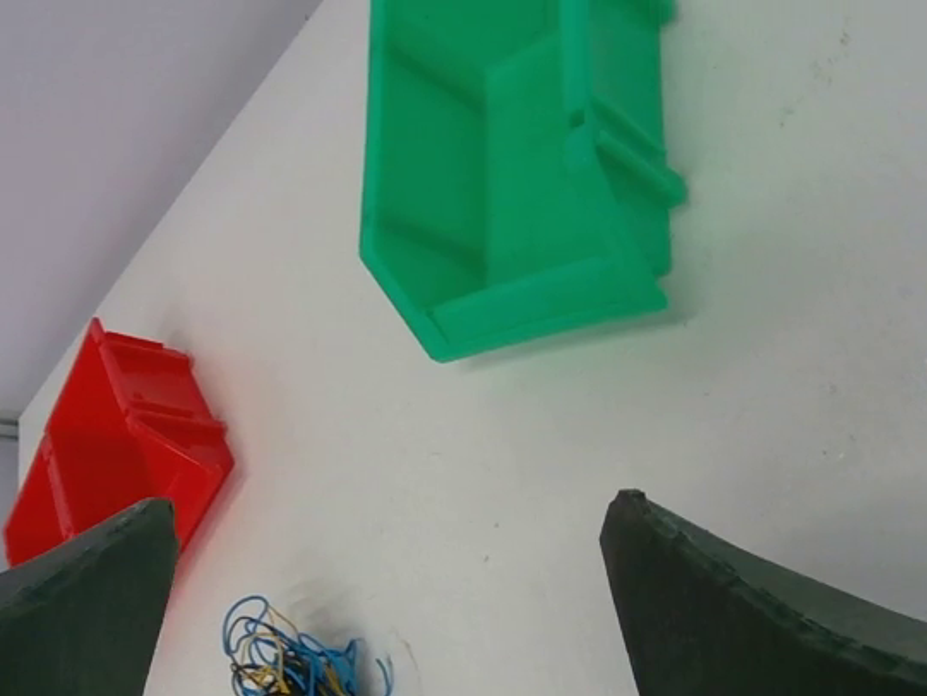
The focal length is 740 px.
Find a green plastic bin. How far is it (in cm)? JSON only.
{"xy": [523, 187], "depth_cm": 37.3}
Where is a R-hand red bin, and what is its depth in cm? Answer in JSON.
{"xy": [149, 410], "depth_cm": 51.4}
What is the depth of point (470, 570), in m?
0.362
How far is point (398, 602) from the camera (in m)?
0.394
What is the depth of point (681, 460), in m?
0.291
